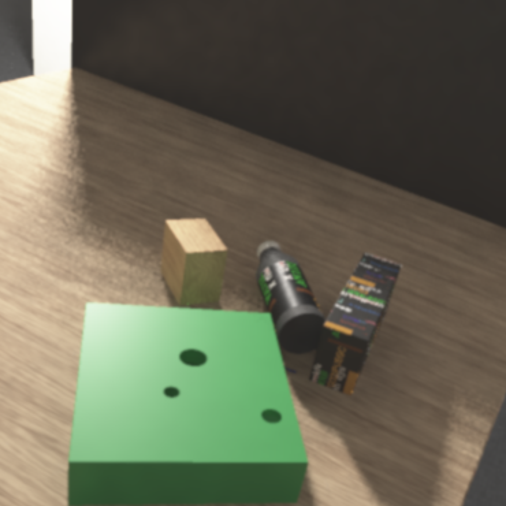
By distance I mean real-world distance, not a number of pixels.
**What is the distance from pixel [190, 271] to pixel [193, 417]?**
234 mm

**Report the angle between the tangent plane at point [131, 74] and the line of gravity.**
0 degrees

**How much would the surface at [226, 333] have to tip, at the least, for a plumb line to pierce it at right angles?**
0 degrees

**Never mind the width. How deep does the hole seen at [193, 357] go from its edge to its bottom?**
17 mm

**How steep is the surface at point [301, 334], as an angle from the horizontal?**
90 degrees

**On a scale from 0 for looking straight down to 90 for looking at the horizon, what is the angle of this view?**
61 degrees

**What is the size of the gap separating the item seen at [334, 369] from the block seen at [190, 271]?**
136 mm

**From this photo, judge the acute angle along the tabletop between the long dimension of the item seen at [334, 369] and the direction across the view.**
69 degrees

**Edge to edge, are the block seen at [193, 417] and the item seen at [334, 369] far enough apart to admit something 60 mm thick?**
no

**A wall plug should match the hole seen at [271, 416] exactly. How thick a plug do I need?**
18 mm

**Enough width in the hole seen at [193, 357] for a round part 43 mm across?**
no

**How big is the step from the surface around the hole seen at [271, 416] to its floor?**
7 mm

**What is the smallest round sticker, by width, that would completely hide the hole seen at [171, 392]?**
14 mm

